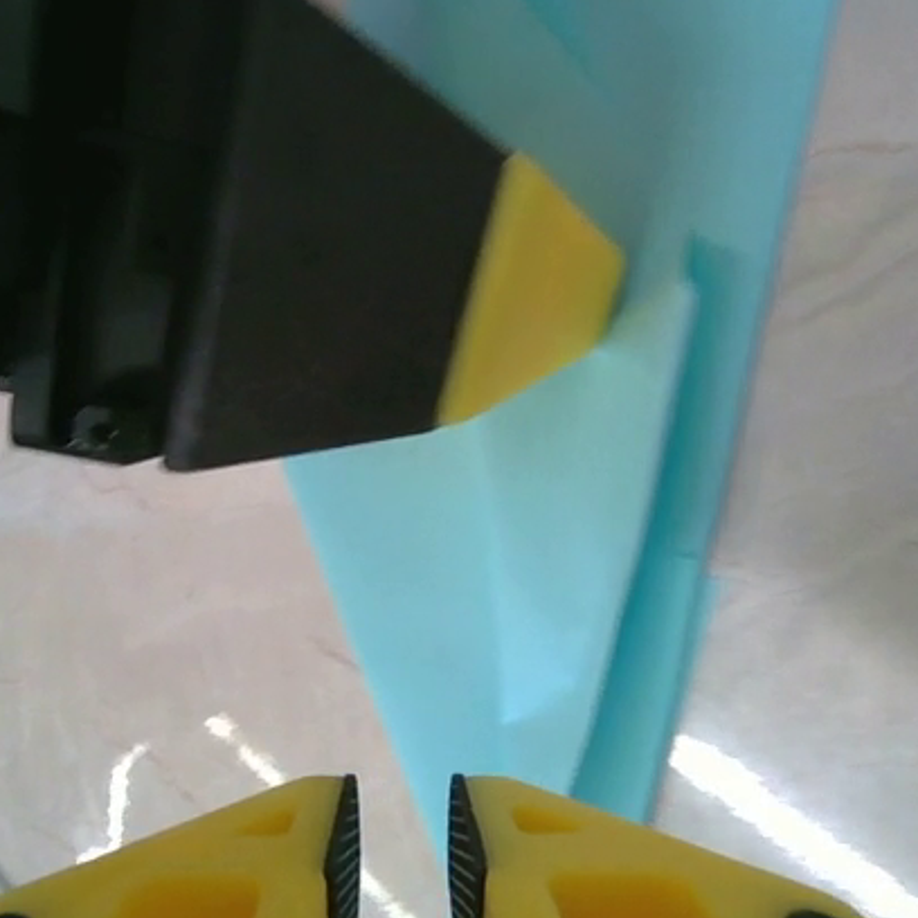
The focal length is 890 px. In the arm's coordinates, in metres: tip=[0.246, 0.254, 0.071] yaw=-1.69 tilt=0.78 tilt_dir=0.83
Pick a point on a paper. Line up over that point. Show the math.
Paper: at (581, 529)
Spot straight below the gripper: (646, 692)
Gap right in the image ≈ -0.012 m
Gap up in the image ≈ 0.026 m
Image right, in the arm's axes = (cos(yaw), sin(yaw)) = (cos(-1.69), sin(-1.69)) = (-0.119, -0.993)
Image up, in the arm's axes = (-sin(yaw), cos(yaw)) = (0.993, -0.119)
Move = gap right * image right + gap up * image up = -0.012 * (-0.119, -0.993) + 0.026 * (0.993, -0.119) = (0.027, 0.009) m
Goal = tip + move = (0.246, 0.254) + (0.027, 0.009) = (0.273, 0.263) m
Distance to move = sqrt(0.027^2 + 0.009^2) = 0.028 m
Lined up before the move (within 0.02 m)? 0.028 >= 0.02, so no
